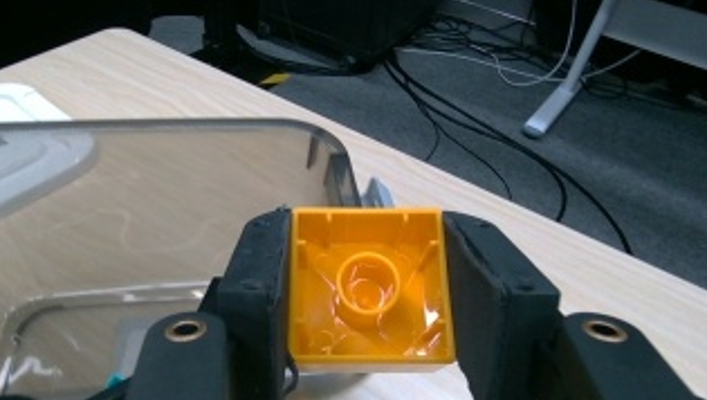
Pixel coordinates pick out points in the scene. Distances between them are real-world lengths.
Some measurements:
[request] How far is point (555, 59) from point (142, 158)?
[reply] roughly 212.7 centimetres
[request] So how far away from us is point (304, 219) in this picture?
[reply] Roughly 10.0 centimetres from the viewpoint.
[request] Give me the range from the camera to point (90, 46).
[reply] Its depth is about 56.4 centimetres.
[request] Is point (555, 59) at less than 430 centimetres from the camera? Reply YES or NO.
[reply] YES.
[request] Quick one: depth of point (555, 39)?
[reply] I'd estimate 206.0 centimetres.
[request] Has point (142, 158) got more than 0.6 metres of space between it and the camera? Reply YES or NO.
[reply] NO.
